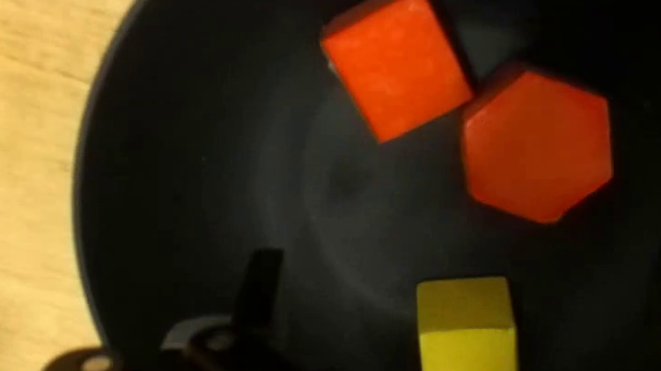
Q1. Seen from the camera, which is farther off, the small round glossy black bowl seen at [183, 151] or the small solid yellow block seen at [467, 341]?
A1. The small solid yellow block is further away.

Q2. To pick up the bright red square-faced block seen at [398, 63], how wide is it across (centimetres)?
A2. Close to 2.8 centimetres.

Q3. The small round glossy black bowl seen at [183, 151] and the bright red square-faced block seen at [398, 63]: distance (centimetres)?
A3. Straight line: 5.7 centimetres.

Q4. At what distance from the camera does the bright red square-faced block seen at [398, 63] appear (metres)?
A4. Depth: 0.165 metres.

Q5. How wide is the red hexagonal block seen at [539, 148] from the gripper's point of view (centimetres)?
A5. Best guess: 4.0 centimetres.

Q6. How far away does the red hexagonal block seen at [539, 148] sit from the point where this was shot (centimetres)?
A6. Maybe 17.1 centimetres.

